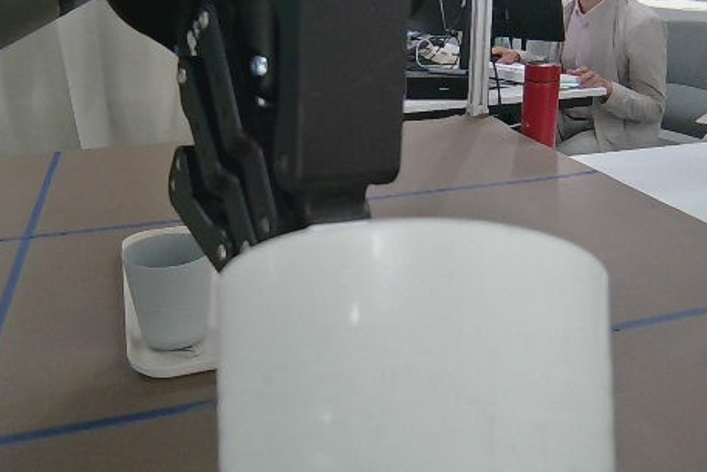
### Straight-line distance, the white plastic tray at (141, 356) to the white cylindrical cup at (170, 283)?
0.073 meters

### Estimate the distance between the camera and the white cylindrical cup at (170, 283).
0.582 meters

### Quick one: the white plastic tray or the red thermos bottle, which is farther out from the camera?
the red thermos bottle

